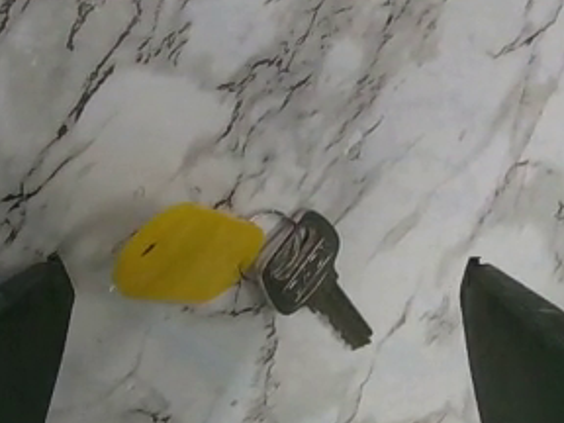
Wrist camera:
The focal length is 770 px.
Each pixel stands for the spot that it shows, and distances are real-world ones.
**Question:** how far between the spot at pixel (445, 36) and the spot at pixel (44, 10)
Reply in plain English.
**Answer:** The 3D distance between the spot at pixel (445, 36) and the spot at pixel (44, 10) comes to 0.102 meters.

**Question:** Please determine how far apart the spot at pixel (510, 408) and the spot at pixel (304, 357) are. Reply in plain English.
**Answer:** The actual distance between the spot at pixel (510, 408) and the spot at pixel (304, 357) is close to 0.092 meters.

**Question:** If I'm looking through this camera, how far away is the keys at pixel (306, 271)? Reply in plain English. Answer "none" if you can't see it.
**Answer:** The picture puts the keys at pixel (306, 271) at a depth of 0.193 meters.

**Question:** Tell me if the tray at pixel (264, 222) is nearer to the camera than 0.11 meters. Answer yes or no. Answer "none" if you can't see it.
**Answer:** none

